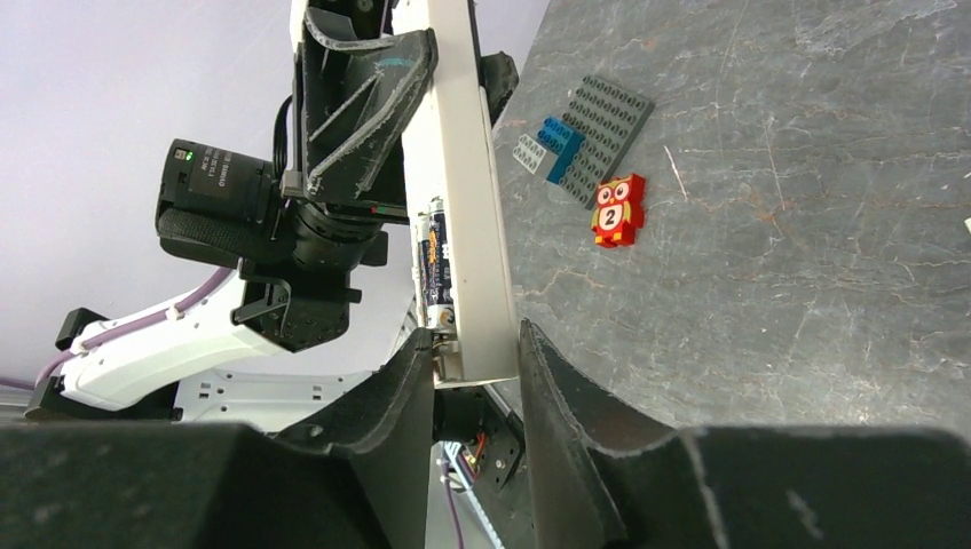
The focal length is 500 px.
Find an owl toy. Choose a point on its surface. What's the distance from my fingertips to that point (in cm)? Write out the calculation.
Where the fingertips would meet: pixel (478, 333), depth ~ 14.9 cm
Owl toy: pixel (618, 214), depth ~ 48.9 cm
Ahead = object depth - fingertip depth = 48.9 - 14.9 = 34.0 cm
Right of the fingertips ~ 13.6 cm
Down from the fingertips ~ -7.7 cm
Distance = sqrt(ahead**2 + right**2 + down**2) = sqrt(34.0**2 + 13.6**2 + (-7.7)**2) = 37.4 cm
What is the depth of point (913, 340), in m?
0.29
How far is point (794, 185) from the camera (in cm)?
36.9
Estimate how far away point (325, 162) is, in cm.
18.9
